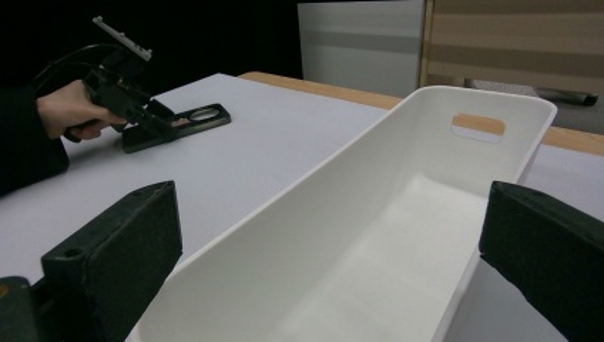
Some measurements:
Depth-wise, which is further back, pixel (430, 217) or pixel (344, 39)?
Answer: Pixel (344, 39).
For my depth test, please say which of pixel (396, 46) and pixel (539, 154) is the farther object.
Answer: Pixel (396, 46).
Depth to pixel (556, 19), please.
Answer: 1.055 meters.
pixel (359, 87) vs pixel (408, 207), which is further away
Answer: Pixel (359, 87).
